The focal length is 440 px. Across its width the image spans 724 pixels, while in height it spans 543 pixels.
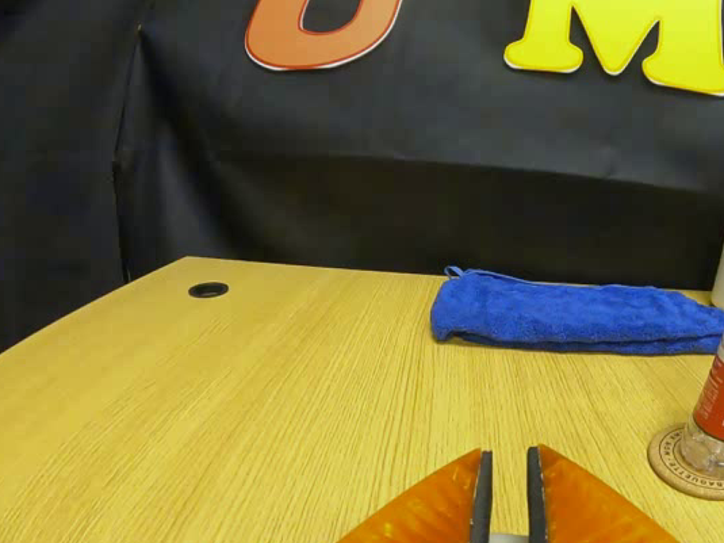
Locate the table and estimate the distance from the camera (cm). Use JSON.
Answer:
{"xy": [226, 419], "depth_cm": 28.4}

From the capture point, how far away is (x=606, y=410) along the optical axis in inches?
10.61

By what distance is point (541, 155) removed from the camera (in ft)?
1.685

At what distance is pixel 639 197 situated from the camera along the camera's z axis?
48.3cm

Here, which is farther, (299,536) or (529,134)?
(529,134)

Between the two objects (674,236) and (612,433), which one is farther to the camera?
(674,236)

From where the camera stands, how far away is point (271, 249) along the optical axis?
27.19 inches

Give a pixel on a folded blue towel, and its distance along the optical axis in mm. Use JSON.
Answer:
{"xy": [579, 313], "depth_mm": 399}

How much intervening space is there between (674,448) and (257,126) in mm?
685

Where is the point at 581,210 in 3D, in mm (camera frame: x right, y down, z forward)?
(288, -96, 518)

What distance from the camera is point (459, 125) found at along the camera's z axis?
54.2cm

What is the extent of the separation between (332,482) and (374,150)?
0.486 m

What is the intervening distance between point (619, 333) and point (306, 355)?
296 millimetres

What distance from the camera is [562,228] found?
1.756 ft

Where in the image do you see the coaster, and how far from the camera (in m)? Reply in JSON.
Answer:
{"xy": [711, 489], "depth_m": 0.158}

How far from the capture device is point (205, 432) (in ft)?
0.872

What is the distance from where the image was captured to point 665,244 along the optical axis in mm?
495

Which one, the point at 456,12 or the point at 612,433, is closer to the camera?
the point at 612,433

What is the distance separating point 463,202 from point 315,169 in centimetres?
22.3

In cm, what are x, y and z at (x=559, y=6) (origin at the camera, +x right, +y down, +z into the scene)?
(23.7, -43.5, 46.0)
